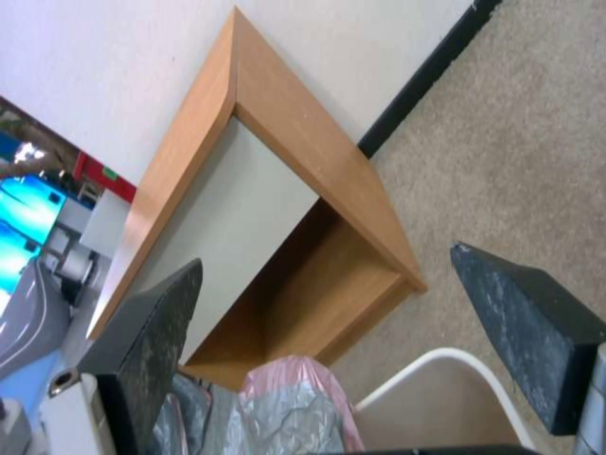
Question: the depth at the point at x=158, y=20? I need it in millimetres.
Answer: 614

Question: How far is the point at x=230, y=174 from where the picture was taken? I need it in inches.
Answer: 15.9

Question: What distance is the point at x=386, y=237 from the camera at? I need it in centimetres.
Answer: 54.6

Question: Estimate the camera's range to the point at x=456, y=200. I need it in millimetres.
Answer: 614

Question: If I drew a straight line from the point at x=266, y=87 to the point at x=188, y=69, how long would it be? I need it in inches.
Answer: 11.7

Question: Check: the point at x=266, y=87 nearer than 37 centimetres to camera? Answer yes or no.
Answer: no

